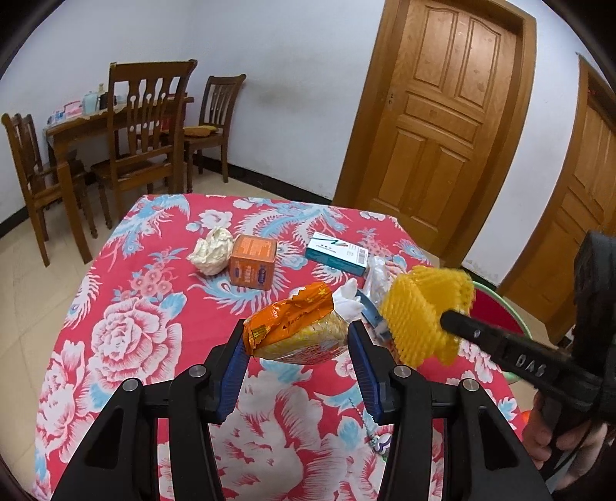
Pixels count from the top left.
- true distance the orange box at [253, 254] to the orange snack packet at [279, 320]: 17 cm.
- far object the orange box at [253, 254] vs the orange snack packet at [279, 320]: The orange box.
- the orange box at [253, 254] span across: 5 cm.
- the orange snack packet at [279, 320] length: 4 cm.
